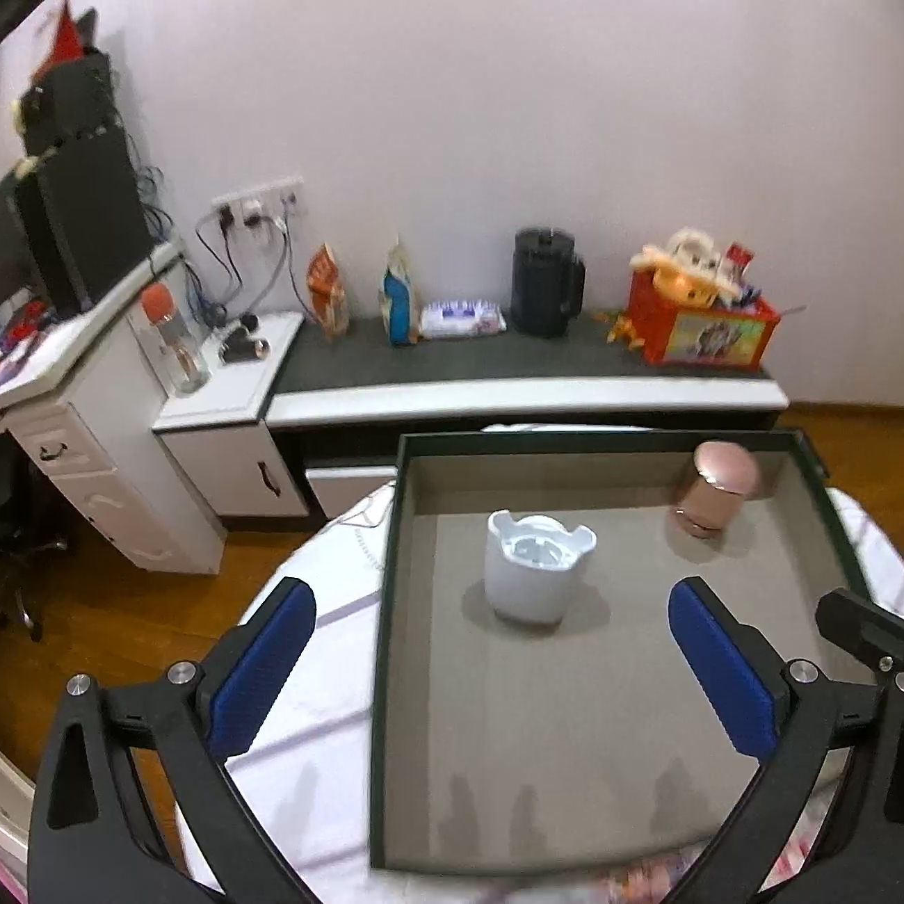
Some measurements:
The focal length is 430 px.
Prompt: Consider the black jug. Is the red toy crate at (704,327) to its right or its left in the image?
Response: right

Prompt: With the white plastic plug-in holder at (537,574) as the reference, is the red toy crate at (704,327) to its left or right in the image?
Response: right

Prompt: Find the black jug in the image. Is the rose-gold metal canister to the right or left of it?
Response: right

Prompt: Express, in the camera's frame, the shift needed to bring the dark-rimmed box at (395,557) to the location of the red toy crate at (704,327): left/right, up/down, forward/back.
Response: 519 millimeters right; 337 millimeters up; 608 millimeters forward

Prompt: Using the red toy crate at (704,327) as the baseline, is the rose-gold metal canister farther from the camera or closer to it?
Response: closer

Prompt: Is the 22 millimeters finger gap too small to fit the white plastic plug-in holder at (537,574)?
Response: yes

